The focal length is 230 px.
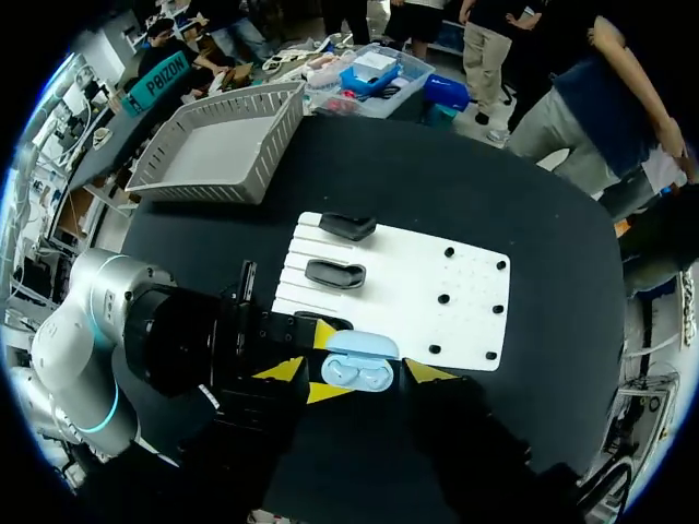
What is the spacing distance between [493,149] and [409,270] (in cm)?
31.4

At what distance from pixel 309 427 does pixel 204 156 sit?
1.690ft

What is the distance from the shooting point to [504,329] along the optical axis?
0.252 m

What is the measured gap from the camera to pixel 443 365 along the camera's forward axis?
9.70 inches

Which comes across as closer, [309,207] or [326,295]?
[326,295]

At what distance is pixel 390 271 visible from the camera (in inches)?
10.82

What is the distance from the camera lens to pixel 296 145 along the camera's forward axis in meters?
0.344

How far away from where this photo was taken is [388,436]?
234 mm

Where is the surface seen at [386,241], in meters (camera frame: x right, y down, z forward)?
(0.040, -0.040, 0.283)

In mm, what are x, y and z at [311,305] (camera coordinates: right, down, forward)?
(-50, 37, 269)

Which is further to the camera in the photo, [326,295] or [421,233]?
[421,233]

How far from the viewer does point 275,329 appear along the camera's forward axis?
159 millimetres

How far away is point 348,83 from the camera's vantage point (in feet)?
1.672

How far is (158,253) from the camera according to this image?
0.306 meters

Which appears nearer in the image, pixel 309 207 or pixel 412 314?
pixel 412 314

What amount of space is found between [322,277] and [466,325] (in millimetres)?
184

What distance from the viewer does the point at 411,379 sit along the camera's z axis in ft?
0.292

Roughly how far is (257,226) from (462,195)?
308mm

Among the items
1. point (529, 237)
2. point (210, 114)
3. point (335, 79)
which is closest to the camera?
point (529, 237)

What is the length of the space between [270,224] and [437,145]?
304 millimetres

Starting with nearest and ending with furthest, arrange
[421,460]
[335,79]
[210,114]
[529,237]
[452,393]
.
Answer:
[452,393] → [421,460] → [529,237] → [210,114] → [335,79]

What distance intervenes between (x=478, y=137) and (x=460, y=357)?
5.561 feet

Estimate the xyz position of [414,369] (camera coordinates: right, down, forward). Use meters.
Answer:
(0.027, 0.043, 0.094)
